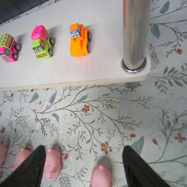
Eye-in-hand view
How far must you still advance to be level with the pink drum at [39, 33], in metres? Around 0.143 m to go.
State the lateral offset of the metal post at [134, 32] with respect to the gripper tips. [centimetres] My estimate is 4.2 cm right.
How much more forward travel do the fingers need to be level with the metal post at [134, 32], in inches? Roughly 1.3 in.
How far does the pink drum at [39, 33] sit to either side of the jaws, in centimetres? Estimate: 7.5 cm left.
